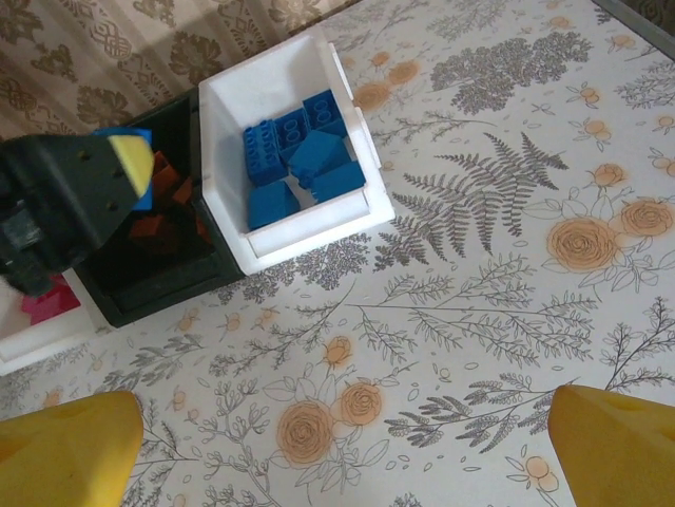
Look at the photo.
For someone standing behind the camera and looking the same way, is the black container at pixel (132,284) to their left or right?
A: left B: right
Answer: A
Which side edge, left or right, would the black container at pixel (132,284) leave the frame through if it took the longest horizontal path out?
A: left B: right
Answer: B
